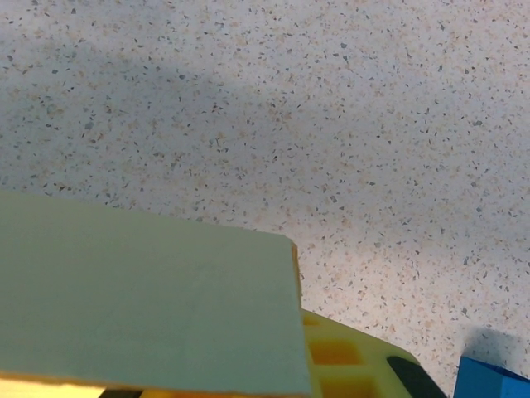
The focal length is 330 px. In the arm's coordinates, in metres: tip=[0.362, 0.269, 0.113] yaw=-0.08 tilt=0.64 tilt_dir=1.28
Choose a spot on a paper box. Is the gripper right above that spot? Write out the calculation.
Paper box: pixel (149, 298)
Where the gripper would land: (245, 289)
Offset right in the picture ≈ -0.027 m
Offset up in the picture ≈ 0.011 m (as if seen from straight overhead; perspective puts the point's pixel below the landing spot)
Picture right, in the arm's axes = (cos(yaw), sin(yaw)) = (cos(-0.08), sin(-0.08)) = (0.997, -0.080)
Picture up, in the arm's axes = (-sin(yaw), cos(yaw)) = (0.080, 0.997)
Move = offset right × picture right + offset up × picture up = -0.027 × (0.997, -0.080) + 0.011 × (0.080, 0.997) = (-0.026, 0.013) m
New position = tip + move = (0.362, 0.269) + (-0.026, 0.013) = (0.336, 0.282) m
Distance to move = √((-0.026)² + 0.013²) = 0.029 m
Lined up (within 0.02 m)? 0.029 ≥ 0.02, so no
